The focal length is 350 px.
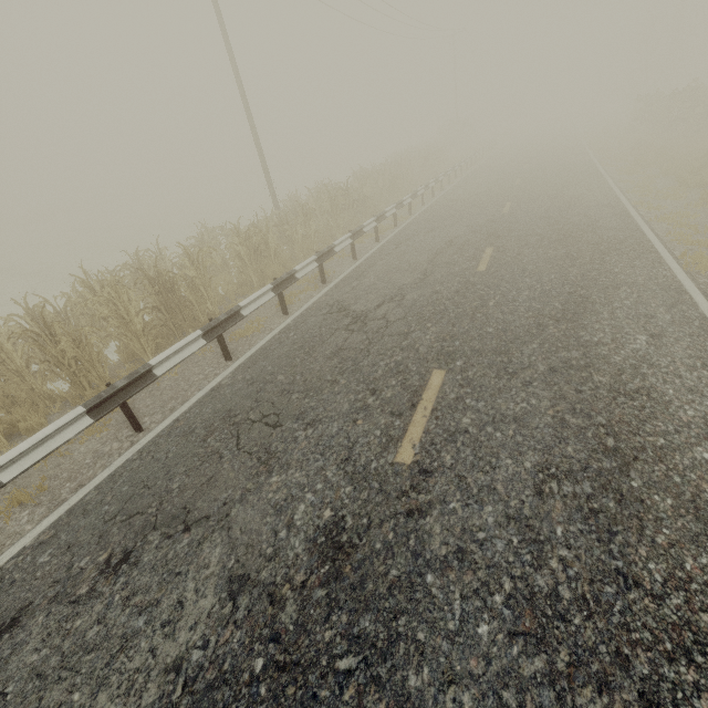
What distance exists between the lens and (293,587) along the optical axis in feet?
9.46

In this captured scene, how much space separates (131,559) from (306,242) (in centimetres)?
1036

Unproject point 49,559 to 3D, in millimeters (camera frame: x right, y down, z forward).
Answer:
(-3069, 2066, 3564)

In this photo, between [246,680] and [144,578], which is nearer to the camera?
[246,680]

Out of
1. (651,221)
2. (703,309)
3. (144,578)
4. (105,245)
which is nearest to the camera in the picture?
(144,578)

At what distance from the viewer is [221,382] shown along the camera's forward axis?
236 inches

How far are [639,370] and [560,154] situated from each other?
26327 mm

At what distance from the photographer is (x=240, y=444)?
177 inches

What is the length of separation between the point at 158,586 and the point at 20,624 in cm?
120

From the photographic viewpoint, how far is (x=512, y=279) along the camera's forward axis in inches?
295

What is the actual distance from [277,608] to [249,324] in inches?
253

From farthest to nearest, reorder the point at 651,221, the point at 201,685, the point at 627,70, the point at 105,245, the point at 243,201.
the point at 627,70 → the point at 243,201 → the point at 105,245 → the point at 651,221 → the point at 201,685

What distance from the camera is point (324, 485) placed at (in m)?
3.71

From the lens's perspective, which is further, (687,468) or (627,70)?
(627,70)

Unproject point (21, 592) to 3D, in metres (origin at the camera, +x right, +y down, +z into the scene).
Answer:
(-3.10, 2.22, 3.30)

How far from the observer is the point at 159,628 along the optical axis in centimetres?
279

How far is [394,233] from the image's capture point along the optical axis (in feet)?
42.2

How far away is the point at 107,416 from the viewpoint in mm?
5949

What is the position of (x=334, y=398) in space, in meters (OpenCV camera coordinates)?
(-0.27, 0.63, 4.95)

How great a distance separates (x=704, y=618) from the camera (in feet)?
7.77

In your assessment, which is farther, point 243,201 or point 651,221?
point 243,201

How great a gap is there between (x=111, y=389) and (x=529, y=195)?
15.8m

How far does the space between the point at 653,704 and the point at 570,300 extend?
567cm
